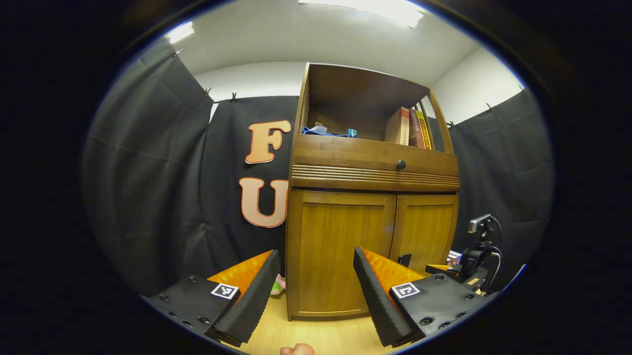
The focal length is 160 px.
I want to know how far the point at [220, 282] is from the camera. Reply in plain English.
The range from the camera to the point at [220, 282] is 69 mm.
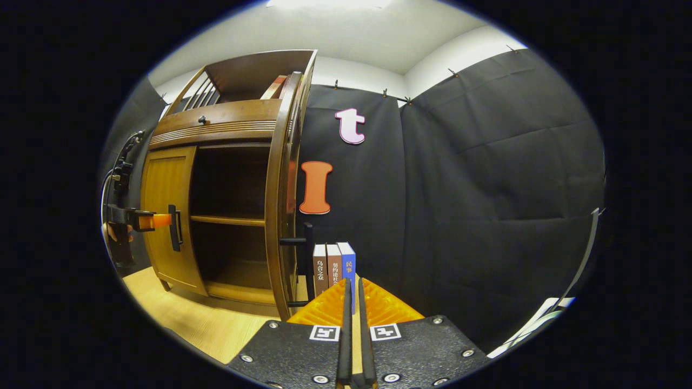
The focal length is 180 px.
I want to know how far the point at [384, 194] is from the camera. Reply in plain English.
The range from the camera to the point at [384, 194] is 1047 mm.
